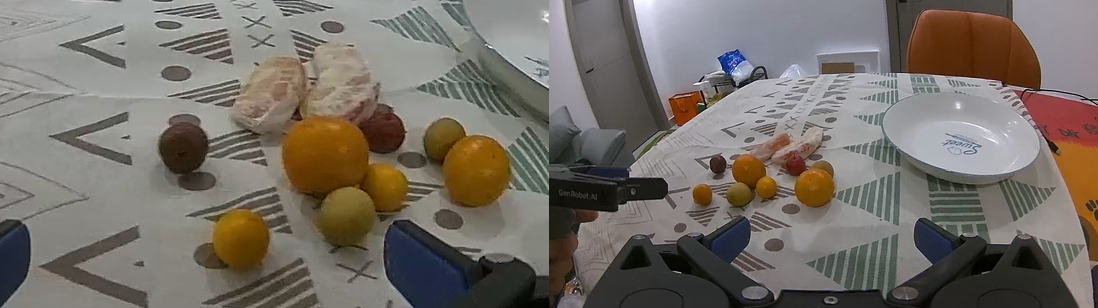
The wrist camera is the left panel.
Along the camera's viewing axis, the large orange near (324, 155) is 9.8 in out.
The small orange near (241, 238) is approximately 1.0 in in width.
A gripper closing on the dark purple fruit near (183, 146) needs an opening of about 1.0 in.
